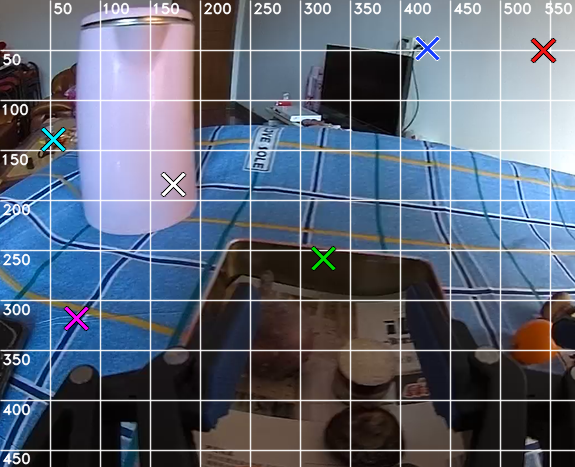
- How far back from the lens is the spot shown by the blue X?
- The camera is 1.463 m from the spot shown by the blue X.
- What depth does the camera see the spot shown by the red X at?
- The spot shown by the red X sits about 0.910 m away.
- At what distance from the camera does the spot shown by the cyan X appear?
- 1.482 m, roughly.
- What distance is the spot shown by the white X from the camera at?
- Depth: 0.330 m.
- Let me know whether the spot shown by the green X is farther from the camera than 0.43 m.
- no
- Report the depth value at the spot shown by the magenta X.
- The depth is 0.209 m.
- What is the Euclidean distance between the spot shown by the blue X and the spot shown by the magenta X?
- approx 1.844 m
